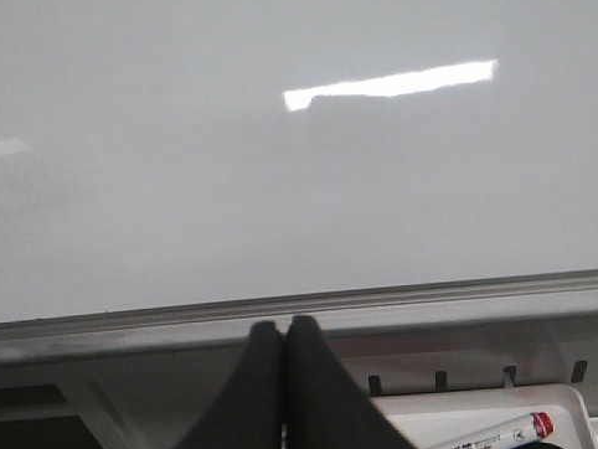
**Question:** Locate the red-capped marker and estimate the distance from the camera (m).
**Answer:** [493, 439], 0.387 m

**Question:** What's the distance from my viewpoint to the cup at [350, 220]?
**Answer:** This photo doesn't show any cup.

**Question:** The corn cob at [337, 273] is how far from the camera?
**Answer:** I don't see the corn cob anywhere in the frame.

